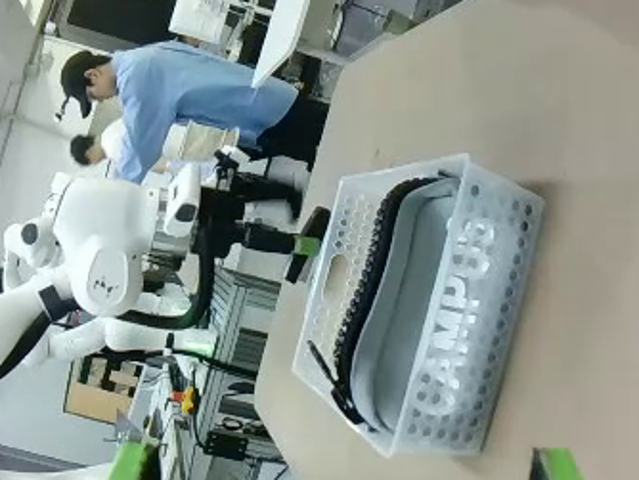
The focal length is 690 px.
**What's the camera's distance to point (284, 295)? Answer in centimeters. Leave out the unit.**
112.8

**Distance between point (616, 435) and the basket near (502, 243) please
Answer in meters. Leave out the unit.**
0.167

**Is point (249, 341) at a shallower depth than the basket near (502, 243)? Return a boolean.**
False

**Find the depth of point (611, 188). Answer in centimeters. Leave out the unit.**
40.8

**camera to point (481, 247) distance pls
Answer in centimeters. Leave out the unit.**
47.0

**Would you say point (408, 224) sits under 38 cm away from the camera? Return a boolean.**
False

